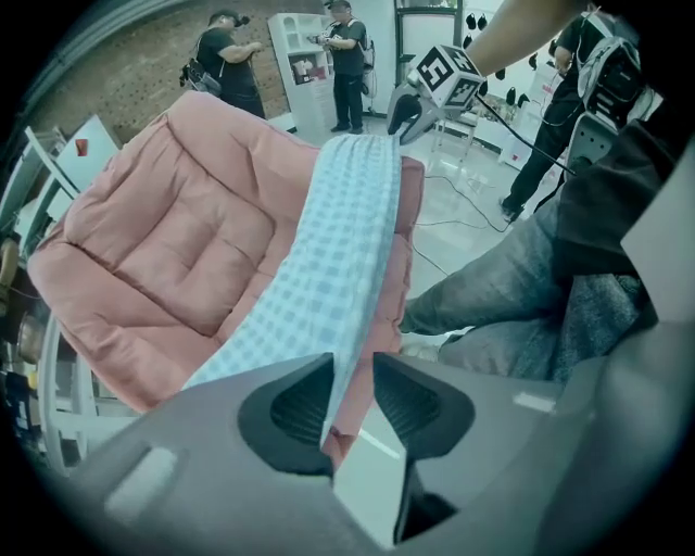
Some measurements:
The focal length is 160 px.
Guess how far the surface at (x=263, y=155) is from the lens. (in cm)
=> 30.9 cm.
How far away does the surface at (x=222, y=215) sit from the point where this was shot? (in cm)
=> 35.0 cm.
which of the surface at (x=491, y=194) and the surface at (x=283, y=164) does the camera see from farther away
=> The surface at (x=491, y=194).
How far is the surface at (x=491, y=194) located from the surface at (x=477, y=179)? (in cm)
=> 22.9 cm.
